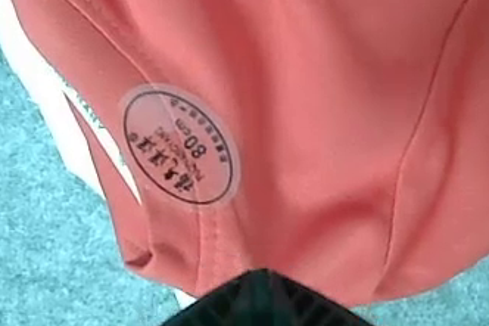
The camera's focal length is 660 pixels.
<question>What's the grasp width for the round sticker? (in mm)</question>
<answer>Roughly 22 mm</answer>
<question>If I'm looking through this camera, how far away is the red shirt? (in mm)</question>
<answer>Roughly 181 mm</answer>
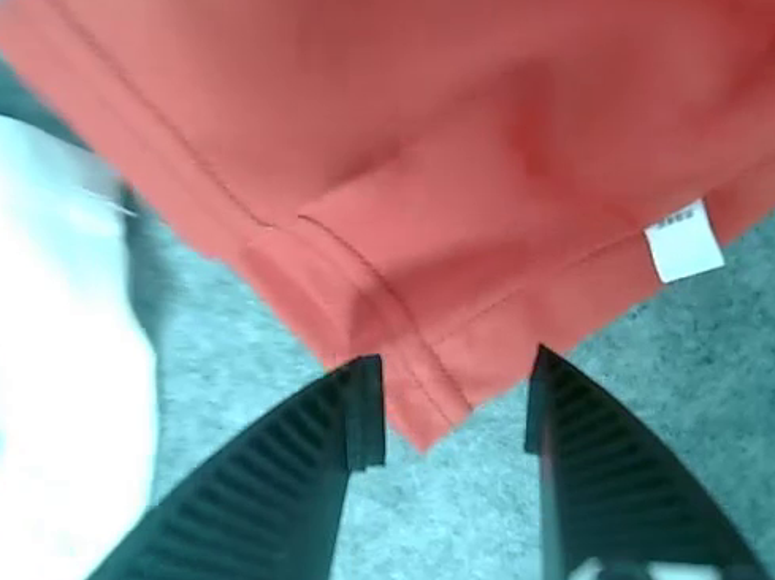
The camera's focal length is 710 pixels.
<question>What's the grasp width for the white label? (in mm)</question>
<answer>Roughly 16 mm</answer>
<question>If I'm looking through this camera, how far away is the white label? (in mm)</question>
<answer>Roughly 177 mm</answer>
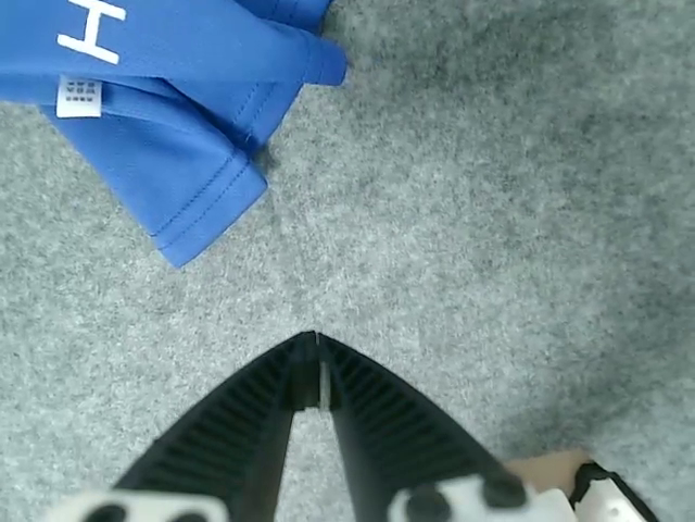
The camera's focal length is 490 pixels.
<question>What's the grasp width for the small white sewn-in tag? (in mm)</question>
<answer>Roughly 14 mm</answer>
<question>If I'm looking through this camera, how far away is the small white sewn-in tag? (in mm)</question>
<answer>Roughly 164 mm</answer>
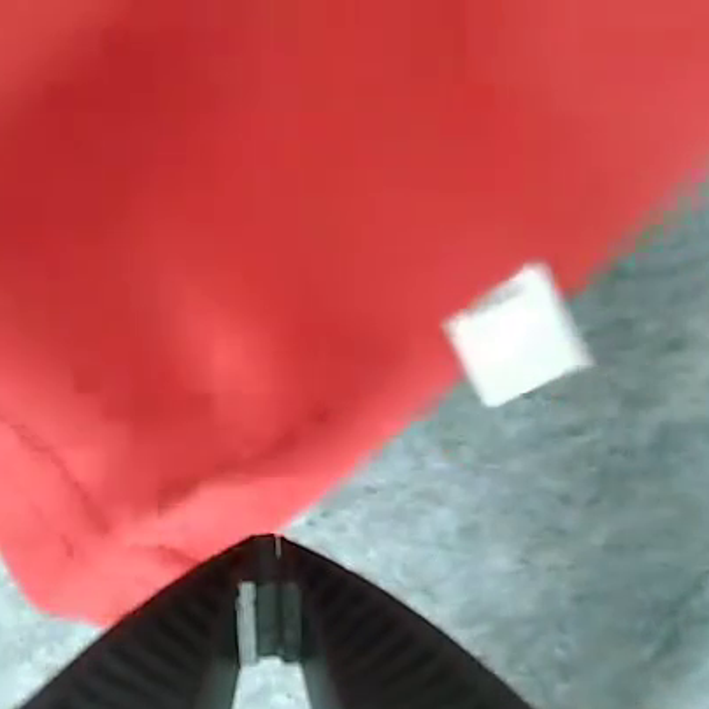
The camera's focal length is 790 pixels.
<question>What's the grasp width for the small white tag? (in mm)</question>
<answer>Roughly 20 mm</answer>
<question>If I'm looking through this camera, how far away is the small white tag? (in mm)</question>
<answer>Roughly 137 mm</answer>
